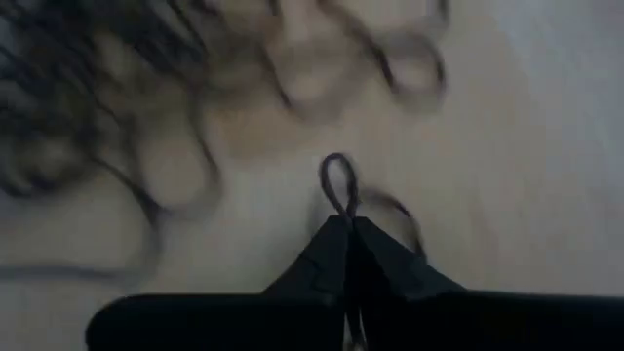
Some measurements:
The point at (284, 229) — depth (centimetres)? about 12 centimetres
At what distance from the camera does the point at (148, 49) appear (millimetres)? about 135 millimetres
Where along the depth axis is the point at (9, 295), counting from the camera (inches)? about 4 inches
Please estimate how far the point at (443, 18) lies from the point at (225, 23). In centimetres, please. about 10 centimetres
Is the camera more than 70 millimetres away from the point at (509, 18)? yes
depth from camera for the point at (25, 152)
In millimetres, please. about 120 millimetres
